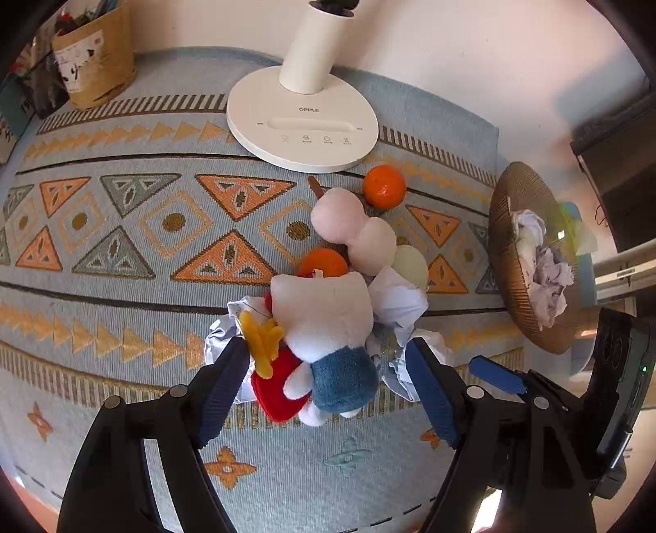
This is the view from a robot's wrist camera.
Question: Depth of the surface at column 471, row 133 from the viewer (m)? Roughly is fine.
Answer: 0.31 meters.

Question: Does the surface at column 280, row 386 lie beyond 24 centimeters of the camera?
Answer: No.

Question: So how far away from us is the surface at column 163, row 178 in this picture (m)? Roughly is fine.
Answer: 0.17 meters.

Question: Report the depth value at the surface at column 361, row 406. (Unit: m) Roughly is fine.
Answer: 0.12 meters.

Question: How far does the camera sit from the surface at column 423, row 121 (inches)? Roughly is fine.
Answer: 12 inches.

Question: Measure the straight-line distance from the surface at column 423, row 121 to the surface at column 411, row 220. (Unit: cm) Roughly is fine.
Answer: 18 centimeters.

